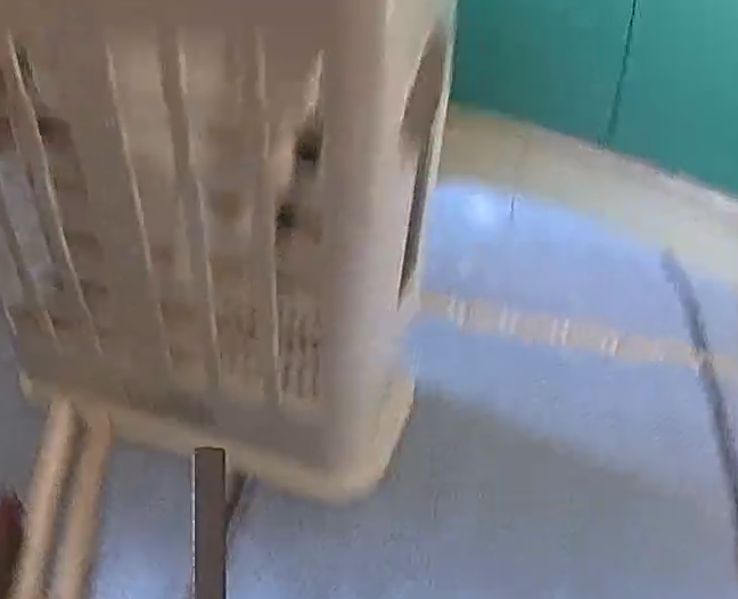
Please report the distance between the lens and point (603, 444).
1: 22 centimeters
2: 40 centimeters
1
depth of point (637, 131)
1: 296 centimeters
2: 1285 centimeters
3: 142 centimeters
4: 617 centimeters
3
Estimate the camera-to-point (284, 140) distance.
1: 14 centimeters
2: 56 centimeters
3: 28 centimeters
1
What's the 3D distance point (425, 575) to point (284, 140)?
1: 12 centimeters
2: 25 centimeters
1
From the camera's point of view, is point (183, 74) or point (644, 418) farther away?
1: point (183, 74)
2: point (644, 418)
2
